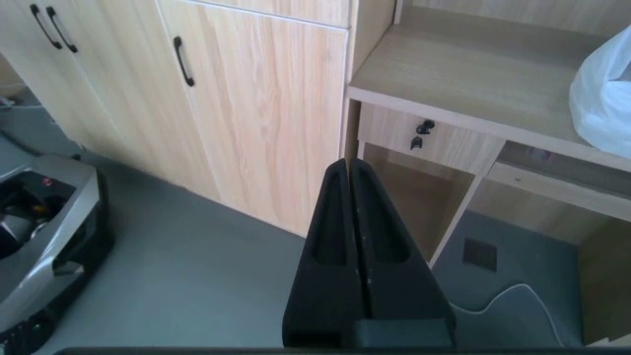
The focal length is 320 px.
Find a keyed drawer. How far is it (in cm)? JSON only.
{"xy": [441, 143], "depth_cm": 68.0}
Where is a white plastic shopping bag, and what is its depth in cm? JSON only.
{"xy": [601, 84], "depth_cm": 51.1}
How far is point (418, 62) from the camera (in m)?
0.717
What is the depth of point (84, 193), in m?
0.981
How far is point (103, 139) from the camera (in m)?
1.209
